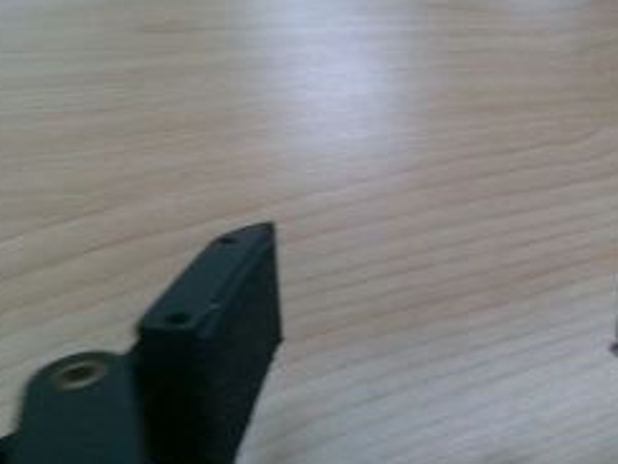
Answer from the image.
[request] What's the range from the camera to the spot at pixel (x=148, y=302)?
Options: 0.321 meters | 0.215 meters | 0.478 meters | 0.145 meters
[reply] 0.145 meters
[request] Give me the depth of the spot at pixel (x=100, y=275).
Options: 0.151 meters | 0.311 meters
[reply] 0.151 meters
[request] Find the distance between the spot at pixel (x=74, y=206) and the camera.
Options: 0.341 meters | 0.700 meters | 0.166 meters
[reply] 0.166 meters
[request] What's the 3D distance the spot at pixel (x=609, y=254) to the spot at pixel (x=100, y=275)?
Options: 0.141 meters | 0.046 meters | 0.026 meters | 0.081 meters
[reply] 0.141 meters
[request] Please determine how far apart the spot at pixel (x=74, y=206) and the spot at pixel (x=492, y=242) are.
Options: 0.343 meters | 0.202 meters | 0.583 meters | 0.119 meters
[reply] 0.119 meters
